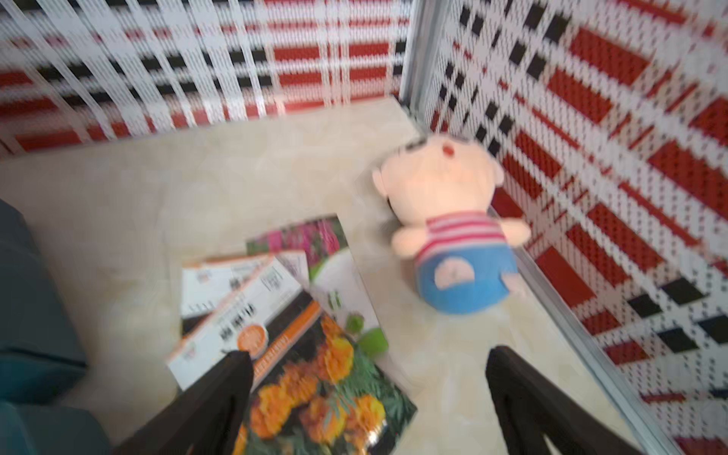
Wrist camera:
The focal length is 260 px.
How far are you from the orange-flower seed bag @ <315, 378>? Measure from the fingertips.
roughly 0.138m

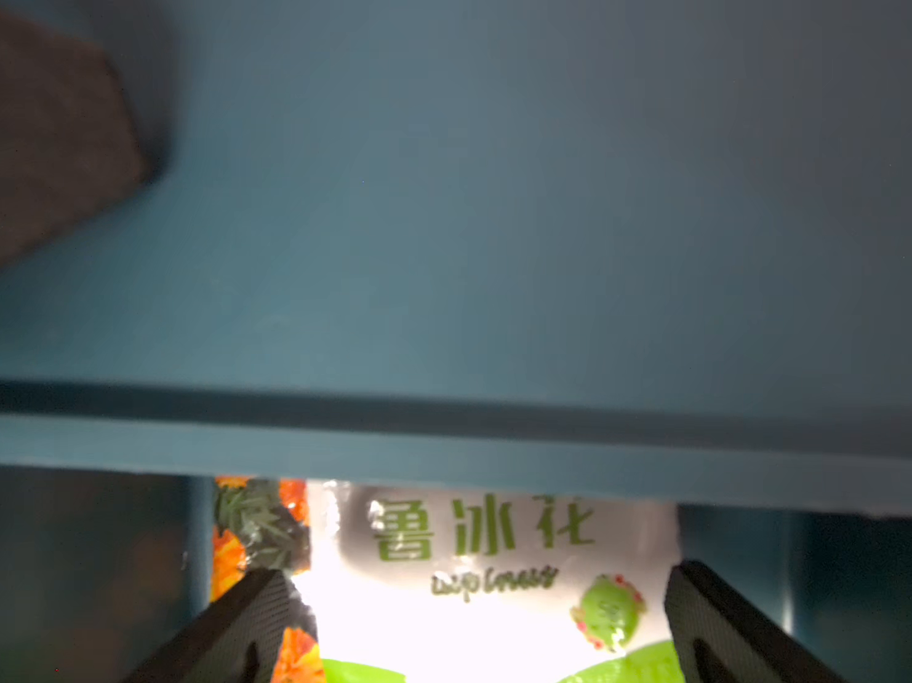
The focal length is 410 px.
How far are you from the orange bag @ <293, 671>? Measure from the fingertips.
roughly 0.072m

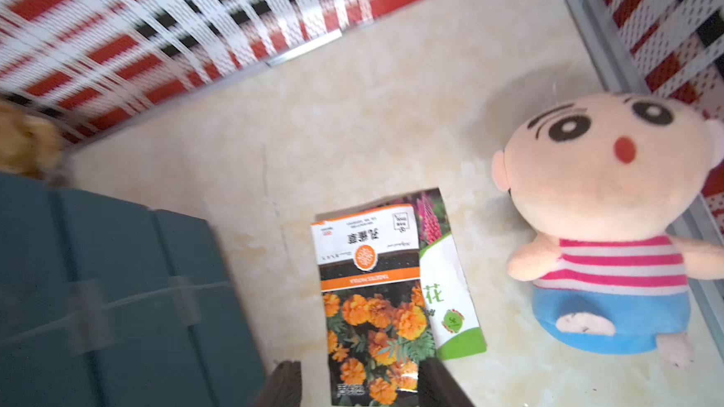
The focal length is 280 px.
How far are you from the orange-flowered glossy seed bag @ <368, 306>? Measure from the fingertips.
roughly 0.183m

